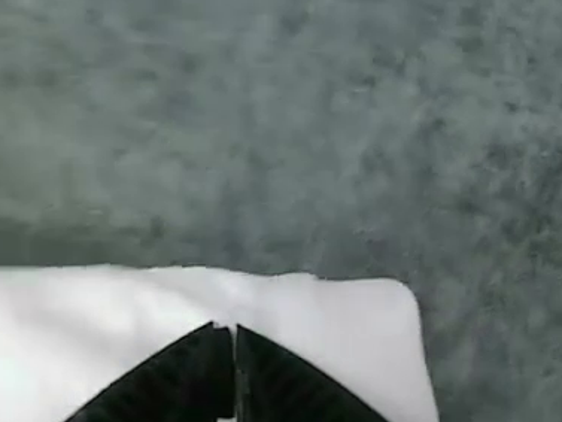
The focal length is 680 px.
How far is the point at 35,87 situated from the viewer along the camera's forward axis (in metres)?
0.141

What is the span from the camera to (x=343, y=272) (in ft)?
0.484

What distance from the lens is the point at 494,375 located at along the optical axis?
152 millimetres

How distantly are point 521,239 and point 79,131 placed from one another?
0.317 ft

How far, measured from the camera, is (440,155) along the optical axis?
144mm

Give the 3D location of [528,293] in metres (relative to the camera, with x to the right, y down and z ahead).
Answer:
(0.054, 0.018, 0.149)

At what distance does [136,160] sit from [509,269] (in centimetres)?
8.4

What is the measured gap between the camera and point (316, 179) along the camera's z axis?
0.144 metres

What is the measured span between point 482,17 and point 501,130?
0.076ft

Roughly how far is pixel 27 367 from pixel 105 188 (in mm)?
42

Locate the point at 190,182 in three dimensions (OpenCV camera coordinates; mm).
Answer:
(-19, -6, 144)

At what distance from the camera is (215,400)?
4.84 inches

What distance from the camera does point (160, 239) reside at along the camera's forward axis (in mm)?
146

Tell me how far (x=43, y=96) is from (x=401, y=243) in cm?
8.2

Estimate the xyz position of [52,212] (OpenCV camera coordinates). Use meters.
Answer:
(-0.049, 0.000, 0.145)

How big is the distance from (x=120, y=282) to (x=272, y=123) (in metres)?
0.047

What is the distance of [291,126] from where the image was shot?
0.468ft

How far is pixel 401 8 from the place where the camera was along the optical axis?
139 mm
